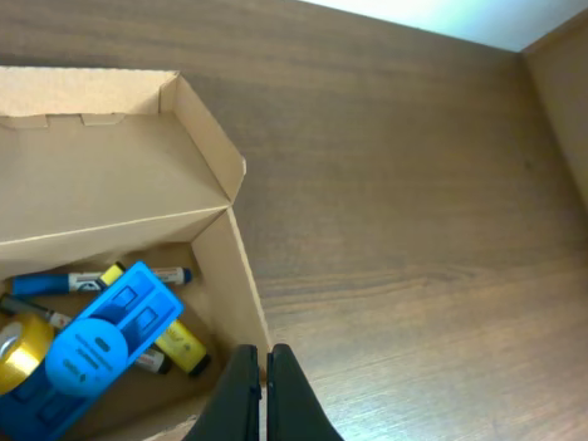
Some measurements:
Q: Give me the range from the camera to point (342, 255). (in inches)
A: around 18.6 in
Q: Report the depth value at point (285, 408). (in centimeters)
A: around 6.4 cm
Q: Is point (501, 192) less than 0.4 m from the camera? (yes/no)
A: no
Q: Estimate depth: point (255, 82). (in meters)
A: around 0.487 m
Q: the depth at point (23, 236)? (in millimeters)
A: around 232 mm
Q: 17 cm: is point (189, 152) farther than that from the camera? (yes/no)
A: yes
